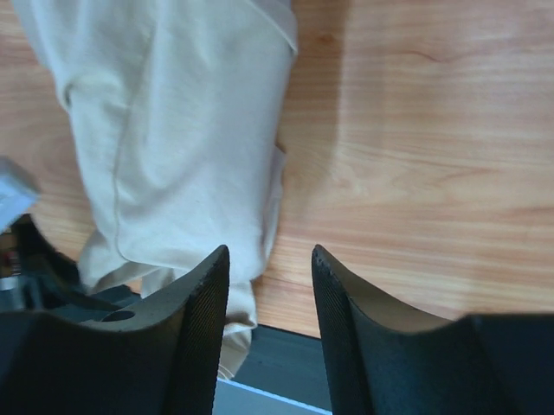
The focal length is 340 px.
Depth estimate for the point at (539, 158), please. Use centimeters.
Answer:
I'd say 17.6cm.
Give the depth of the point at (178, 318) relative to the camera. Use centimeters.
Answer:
Its depth is about 7.2cm.
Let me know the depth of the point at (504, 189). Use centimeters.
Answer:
That's 19.0cm.
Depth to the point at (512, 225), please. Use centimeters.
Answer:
That's 19.9cm.
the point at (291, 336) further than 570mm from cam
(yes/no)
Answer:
no
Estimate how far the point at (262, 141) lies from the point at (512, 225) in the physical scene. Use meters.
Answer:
My estimate is 0.159m.
